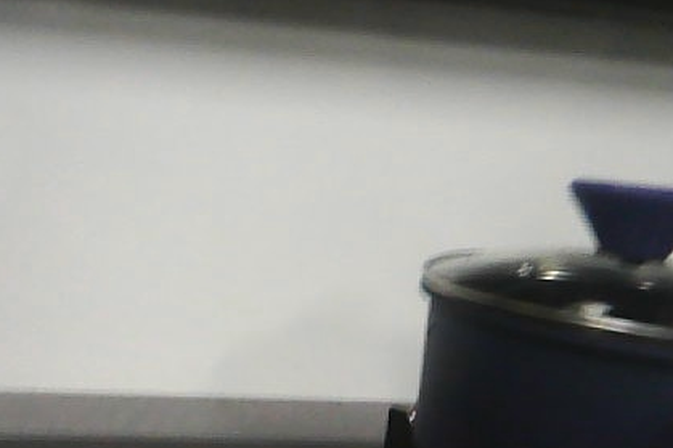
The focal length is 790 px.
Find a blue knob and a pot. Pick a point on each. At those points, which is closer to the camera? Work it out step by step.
Blue knob: pixel (643, 217), depth: about 30.6 cm
Pot: pixel (595, 419), depth: about 27.8 cm
Compare the depths: 27.8 < 30.6
Closer: pot
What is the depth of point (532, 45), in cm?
56.5
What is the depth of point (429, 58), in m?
0.56
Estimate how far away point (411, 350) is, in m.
0.62
